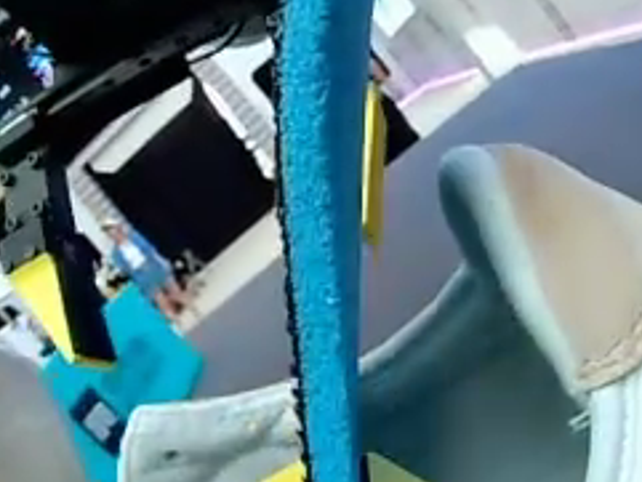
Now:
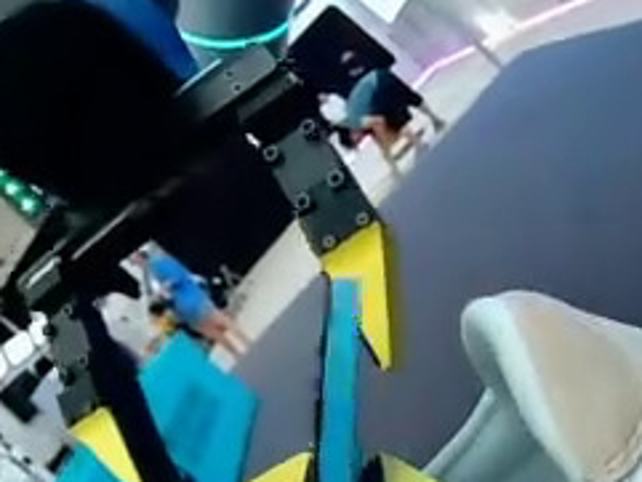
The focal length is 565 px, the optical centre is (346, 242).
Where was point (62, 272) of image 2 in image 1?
[36, 122]
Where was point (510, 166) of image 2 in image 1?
hidden
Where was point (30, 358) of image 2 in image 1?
out of view
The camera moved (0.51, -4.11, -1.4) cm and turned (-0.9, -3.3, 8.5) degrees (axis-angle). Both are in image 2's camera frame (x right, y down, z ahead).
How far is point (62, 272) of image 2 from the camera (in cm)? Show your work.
Same point in image 1: (36, 122)
Lens distortion: too large to triangulate
Estimated depth: about 19.1 cm
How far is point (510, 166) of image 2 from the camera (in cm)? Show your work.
Same point in image 1: hidden, so can't triangulate
Estimated depth: about 55.7 cm
